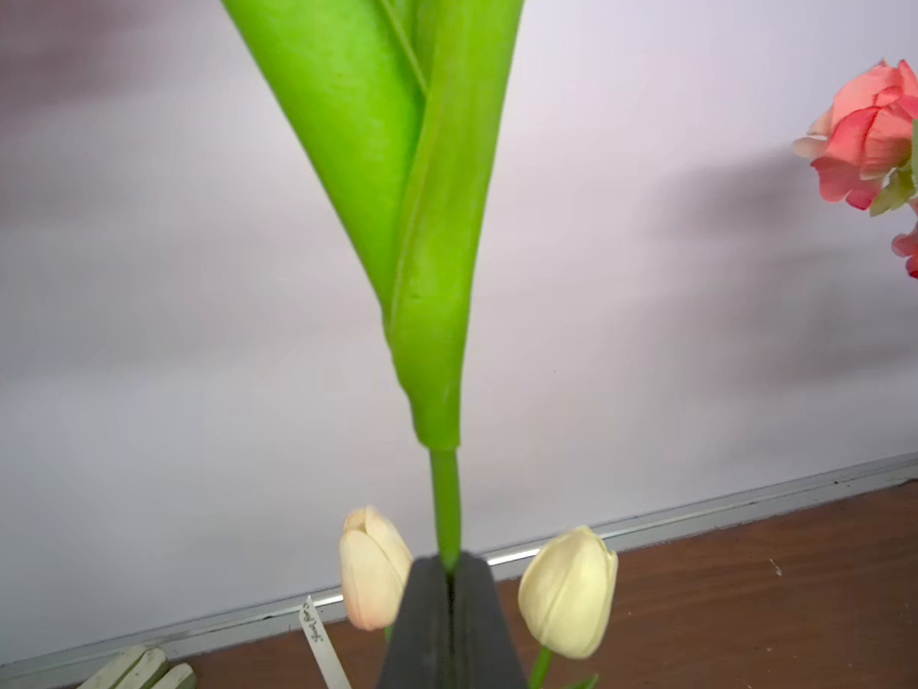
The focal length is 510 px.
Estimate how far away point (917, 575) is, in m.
0.497
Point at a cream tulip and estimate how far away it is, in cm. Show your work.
Location: (567, 585)
Edges: (524, 573), (610, 603)
Apparent size = √((610 − 524)² + (603 − 573)²) = 91 px
Actual size ≈ 3.3 cm
Depth = focal length × actual size ÷ apparent size = 510 × 3.3 ÷ 91 = 18.5 cm
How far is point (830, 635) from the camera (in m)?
0.454
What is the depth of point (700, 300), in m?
0.498
